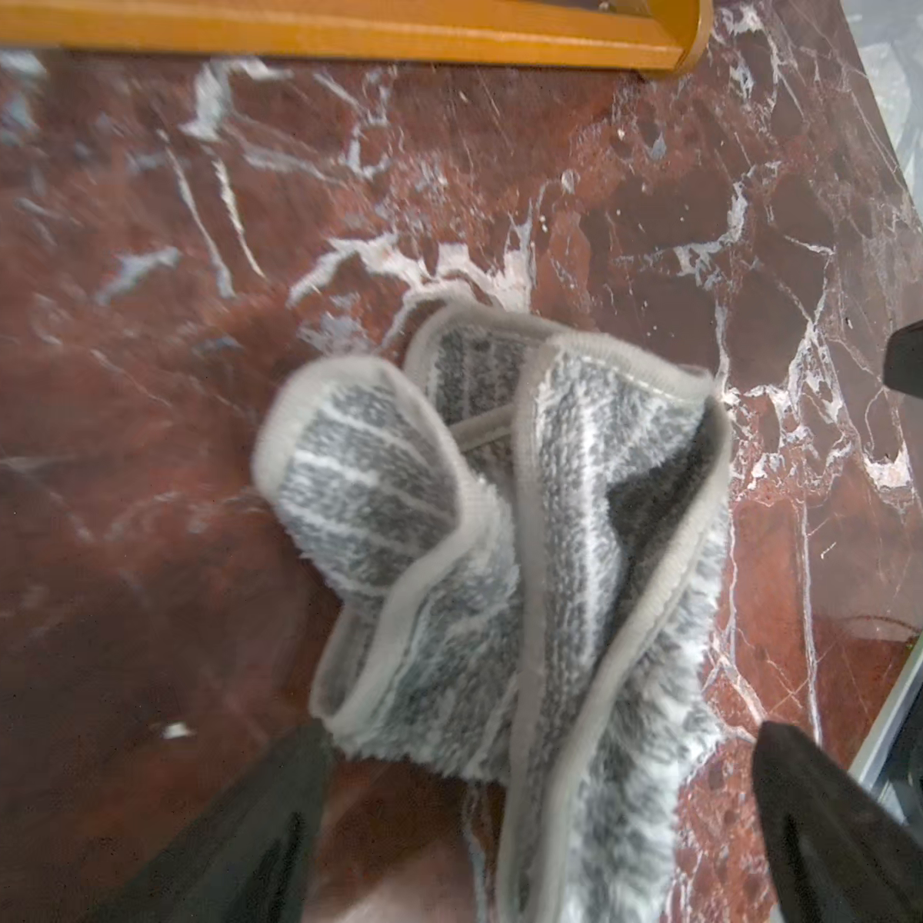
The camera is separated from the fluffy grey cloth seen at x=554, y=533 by 116 mm.
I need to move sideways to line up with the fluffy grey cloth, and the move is 3 mm right.
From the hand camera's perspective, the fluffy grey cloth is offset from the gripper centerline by 22 mm up.
